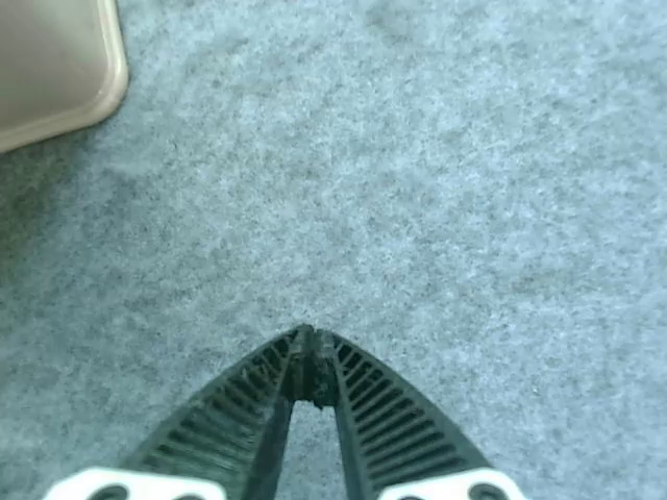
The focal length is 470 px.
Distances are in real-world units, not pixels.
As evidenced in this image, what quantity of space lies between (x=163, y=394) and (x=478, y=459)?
104 mm

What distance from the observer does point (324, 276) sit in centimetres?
15.0

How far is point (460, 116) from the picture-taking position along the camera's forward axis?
6.16 inches

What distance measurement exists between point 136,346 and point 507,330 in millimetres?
116

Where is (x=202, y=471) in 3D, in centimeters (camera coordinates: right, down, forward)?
(-2.4, 3.7, 7.8)

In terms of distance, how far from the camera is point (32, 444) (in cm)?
14.8

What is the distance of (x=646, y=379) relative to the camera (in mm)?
132

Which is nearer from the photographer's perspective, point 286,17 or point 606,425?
point 606,425

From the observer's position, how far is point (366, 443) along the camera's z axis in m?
0.087

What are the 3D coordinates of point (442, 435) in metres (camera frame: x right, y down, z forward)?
(0.018, 0.034, 0.088)

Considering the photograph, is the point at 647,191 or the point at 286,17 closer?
the point at 647,191

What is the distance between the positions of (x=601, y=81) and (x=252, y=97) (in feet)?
0.385

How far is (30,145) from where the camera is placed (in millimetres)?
174

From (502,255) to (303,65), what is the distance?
9.6cm

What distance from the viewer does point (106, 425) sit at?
147mm

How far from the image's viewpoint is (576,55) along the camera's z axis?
0.514 feet

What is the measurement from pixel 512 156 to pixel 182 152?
112 mm

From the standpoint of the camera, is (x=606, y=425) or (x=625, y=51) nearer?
(x=606, y=425)

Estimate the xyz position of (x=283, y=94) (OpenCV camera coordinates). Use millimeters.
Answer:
(-22, -55, 166)

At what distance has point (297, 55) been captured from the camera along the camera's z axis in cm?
16.9

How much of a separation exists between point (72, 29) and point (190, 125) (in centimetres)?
4.5
